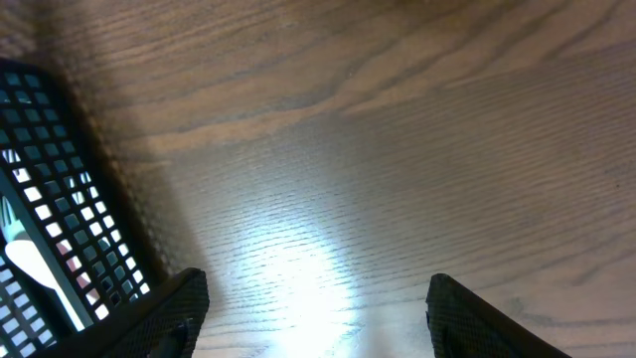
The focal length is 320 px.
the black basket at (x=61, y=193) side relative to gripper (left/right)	left
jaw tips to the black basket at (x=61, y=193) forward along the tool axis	116 millimetres
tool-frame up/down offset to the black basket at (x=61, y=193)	down: 27 millimetres
